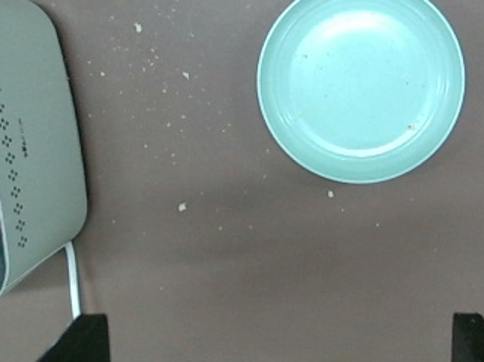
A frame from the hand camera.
- In this photo, is the gripper on the right or the left side of the mint-green plate located at <363, 63>?
- left
- For the gripper to avoid the mint-green plate located at <363, 63>, is the correct image-space direction down or up?
- down
- i'm wondering: would 30 in forward take the fingertips past the mint-green plate located at <363, 63>?
- yep
